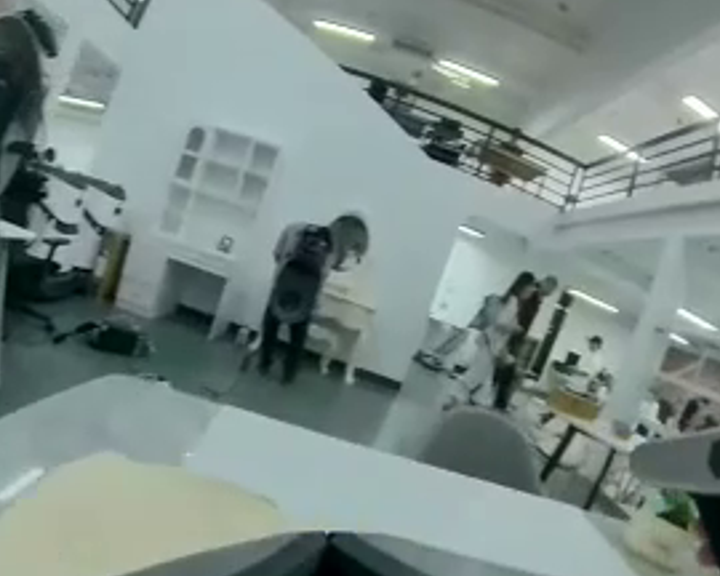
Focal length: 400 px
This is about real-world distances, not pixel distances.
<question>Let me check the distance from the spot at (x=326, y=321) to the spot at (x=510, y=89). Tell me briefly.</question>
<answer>About 7.06 metres.</answer>
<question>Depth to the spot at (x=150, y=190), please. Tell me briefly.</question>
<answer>Looks like 3.71 metres.</answer>
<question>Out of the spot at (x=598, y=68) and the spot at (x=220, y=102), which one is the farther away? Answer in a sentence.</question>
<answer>The spot at (x=598, y=68) is the more distant one.</answer>
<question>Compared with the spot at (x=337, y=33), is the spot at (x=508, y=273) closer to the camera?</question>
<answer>yep</answer>
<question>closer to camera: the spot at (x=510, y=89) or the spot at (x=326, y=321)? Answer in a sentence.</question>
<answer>The spot at (x=326, y=321) is in front.</answer>
